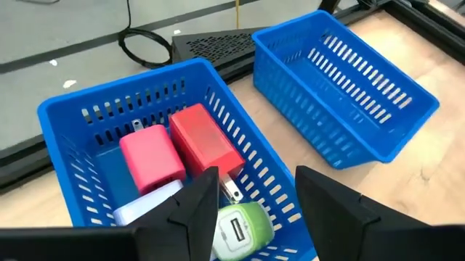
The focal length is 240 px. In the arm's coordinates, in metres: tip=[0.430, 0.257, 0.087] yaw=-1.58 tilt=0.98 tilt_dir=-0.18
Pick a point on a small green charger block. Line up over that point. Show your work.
Small green charger block: pixel (244, 232)
Going straight down, the gripper lands at: (237, 200)
Error right in the picture ≈ 0.004 m
Error up in the picture ≈ -0.018 m
Picture right, in the arm's axes = (cos(yaw), sin(yaw)) = (cos(-1.58), sin(-1.58)) = (-0.009, -1.000)
Picture up, in the arm's axes = (-sin(yaw), cos(yaw)) = (1.000, -0.009)
Move = error right · picture right + error up · picture up = 0.004 · (-0.009, -1.000) + (-0.018) · (1.000, -0.009) = (-0.018, -0.004) m
New position = tip + move = (0.430, 0.257) + (-0.018, -0.004) = (0.412, 0.253) m
Distance to move = √((-0.018)² + (-0.004)²) = 0.018 m
Lined up before the move (within 0.02 m)? 0.018 < 0.02, so yes
